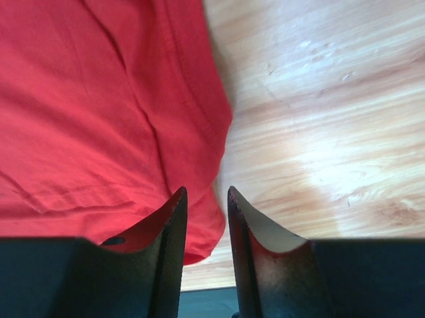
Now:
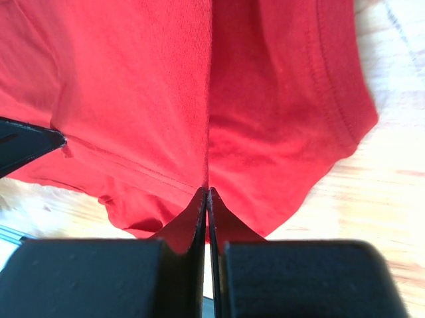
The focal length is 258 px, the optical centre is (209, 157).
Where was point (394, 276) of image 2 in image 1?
[285, 209]
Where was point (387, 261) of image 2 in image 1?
[275, 199]
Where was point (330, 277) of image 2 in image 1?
on the gripper
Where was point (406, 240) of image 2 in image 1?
[275, 174]
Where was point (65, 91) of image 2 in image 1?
out of view
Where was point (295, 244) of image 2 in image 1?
on the gripper
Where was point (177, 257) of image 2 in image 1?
on the gripper
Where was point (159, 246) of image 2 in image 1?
on the gripper
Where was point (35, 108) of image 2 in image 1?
out of view
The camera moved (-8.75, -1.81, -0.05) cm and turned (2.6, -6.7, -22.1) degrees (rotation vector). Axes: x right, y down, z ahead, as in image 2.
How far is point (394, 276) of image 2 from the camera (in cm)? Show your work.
In image 1: (285, 209)
Lens distortion: small
Without the rotation = (285, 209) rotated by (-2.6, 6.7, 22.1) degrees = (290, 255)
Parallax in x = 290 - 394 = -104 px
Pixels from centre = 290 - 209 = 81 px
Depth = (focal length × move right - pixels from centre × move ahead) / parallax = (258 × (-8.75) - 81 × (-0.05)) / (-104) = (-2257.5 - (-4.05)) / (-104) = -2253.45 / (-104) = 21.7 cm
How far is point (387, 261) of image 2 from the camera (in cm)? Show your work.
In image 1: (275, 199)
Lens distortion: small
Without the rotation = (275, 199) rotated by (-2.6, 6.7, 22.1) degrees = (284, 241)
Parallax in x = 284 - 387 = -103 px
Pixels from centre = 284 - 209 = 75 px
Depth = (focal length × move right - pixels from centre × move ahead) / parallax = (258 × (-8.75) - 75 × (-0.05)) / (-103) = (-2257.5 - (-3.75)) / (-103) = -2253.75 / (-103) = 21.9 cm
